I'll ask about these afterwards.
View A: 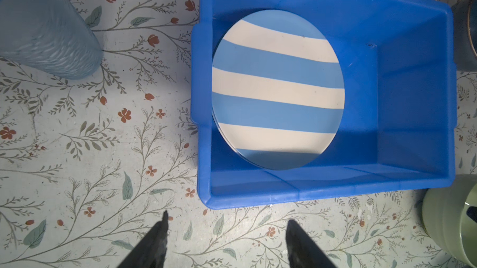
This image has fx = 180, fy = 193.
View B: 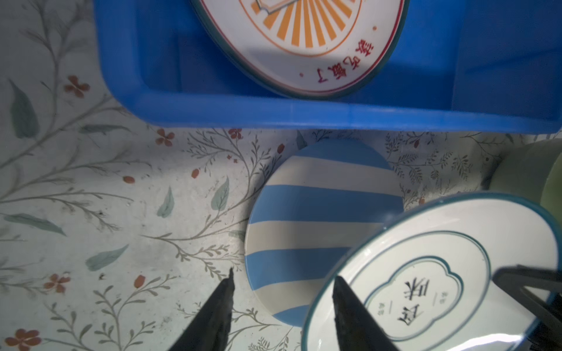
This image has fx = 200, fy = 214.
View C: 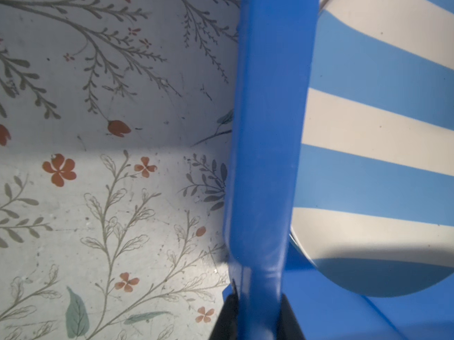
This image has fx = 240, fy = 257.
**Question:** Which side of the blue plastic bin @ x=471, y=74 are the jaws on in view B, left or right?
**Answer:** Left.

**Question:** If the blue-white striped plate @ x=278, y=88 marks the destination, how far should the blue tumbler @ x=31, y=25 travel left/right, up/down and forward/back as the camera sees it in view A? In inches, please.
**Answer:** Right: 8.2 in, down: 0.6 in and forward: 4.9 in.

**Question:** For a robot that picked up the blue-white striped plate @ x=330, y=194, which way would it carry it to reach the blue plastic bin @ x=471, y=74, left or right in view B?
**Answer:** Right.

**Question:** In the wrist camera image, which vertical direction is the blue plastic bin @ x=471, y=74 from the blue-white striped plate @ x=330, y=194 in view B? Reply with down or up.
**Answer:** Up.

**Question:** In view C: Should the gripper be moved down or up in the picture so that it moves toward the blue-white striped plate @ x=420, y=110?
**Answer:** Up.

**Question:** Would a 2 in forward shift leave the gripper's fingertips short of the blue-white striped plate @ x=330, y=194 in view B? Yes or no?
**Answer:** Yes.

